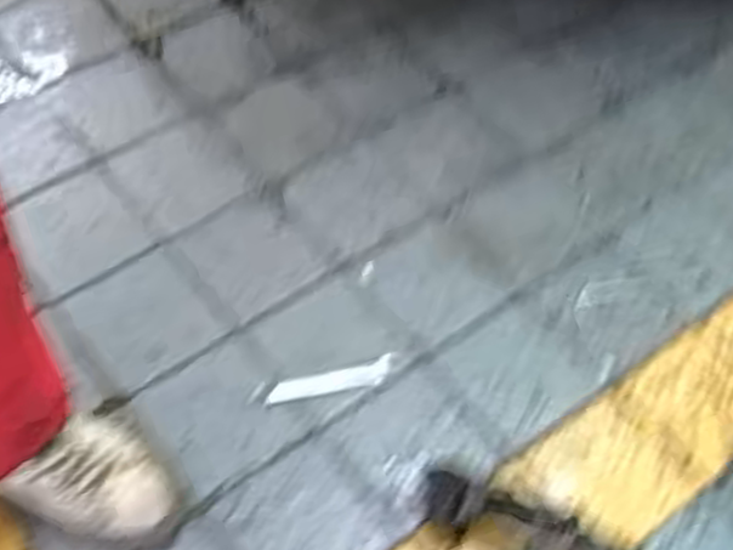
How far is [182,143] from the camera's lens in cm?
129.4

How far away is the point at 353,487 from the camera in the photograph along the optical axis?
3.381ft

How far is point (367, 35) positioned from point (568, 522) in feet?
2.565

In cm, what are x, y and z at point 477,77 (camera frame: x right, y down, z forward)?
(16.0, -28.5, 142.6)

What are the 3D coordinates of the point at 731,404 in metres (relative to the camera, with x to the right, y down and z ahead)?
(0.436, 0.156, 1.150)

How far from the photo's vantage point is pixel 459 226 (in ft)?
4.103

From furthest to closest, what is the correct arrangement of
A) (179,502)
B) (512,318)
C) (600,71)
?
(600,71), (512,318), (179,502)

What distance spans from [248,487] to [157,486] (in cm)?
9.6

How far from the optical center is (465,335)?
1.168 metres

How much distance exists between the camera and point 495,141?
4.495 feet

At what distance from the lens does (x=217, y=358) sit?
1095 mm

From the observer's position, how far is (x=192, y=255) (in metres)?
1.178

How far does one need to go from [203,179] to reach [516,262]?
0.415 m

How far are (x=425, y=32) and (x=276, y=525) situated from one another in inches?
31.40

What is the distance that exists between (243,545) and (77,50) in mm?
751

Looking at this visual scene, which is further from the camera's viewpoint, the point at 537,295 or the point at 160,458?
the point at 537,295

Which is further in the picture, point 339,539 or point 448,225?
point 448,225

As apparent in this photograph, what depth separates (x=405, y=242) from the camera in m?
1.233

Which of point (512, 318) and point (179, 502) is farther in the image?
point (512, 318)

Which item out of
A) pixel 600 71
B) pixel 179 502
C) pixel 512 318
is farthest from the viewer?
pixel 600 71

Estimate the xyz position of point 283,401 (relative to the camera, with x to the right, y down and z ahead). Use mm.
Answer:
(-93, 142, 1072)

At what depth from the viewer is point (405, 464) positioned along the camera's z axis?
103.0cm

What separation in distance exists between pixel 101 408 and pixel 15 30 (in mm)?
618
